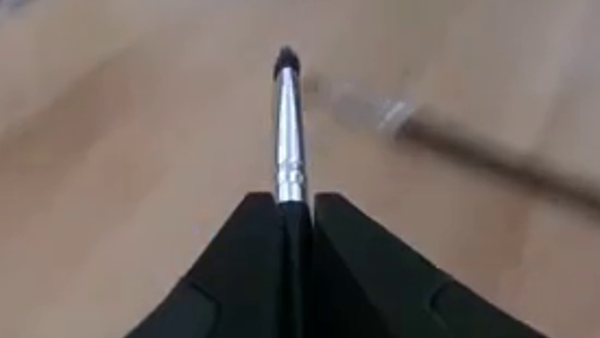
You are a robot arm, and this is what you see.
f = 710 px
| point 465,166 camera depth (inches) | 8.6 |
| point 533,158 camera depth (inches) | 8.9 |
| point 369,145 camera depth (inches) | 8.7 |
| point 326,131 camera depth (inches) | 8.8 |
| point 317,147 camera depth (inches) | 8.5 |
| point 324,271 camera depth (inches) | 3.6 |
